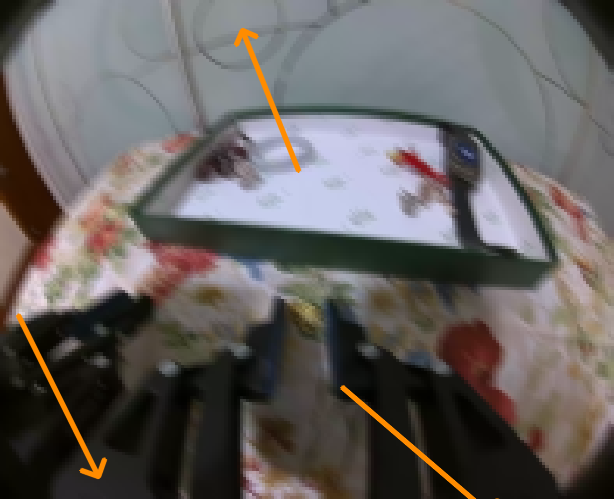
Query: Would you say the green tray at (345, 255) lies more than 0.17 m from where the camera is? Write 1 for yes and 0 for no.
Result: 0
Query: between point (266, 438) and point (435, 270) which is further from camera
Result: point (435, 270)
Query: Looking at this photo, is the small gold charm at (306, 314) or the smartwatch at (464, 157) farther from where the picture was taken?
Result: smartwatch
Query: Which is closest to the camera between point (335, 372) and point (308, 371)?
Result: point (335, 372)
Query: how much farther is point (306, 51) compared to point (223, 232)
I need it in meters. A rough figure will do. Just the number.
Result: 0.11
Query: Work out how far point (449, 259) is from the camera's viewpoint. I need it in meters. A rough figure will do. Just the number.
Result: 0.11
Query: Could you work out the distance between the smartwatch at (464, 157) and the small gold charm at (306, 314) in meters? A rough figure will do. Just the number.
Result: 0.19
